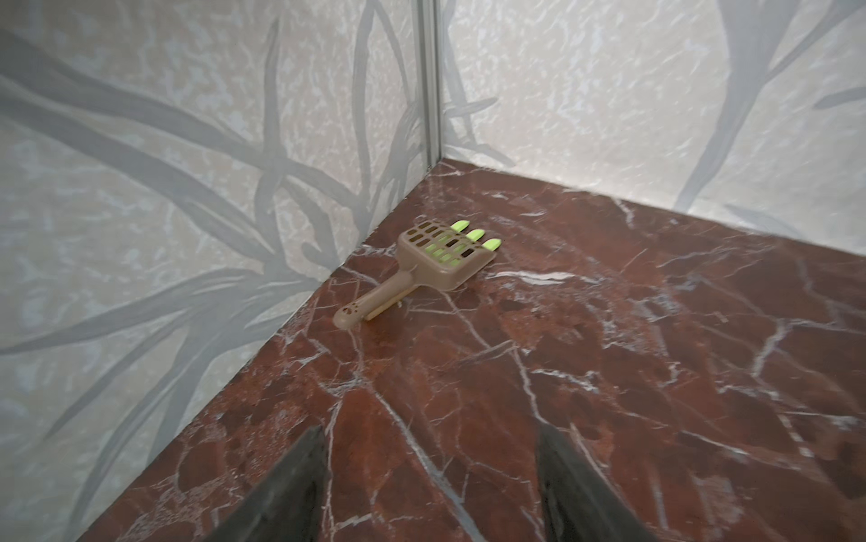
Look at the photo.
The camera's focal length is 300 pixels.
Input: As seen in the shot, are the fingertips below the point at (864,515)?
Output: No.
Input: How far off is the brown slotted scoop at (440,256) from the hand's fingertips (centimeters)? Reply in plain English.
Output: I'd put it at 23 centimetres.
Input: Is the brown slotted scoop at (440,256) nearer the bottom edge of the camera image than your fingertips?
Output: No.
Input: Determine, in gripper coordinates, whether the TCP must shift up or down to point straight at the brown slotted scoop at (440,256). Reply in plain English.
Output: Move the gripper down.
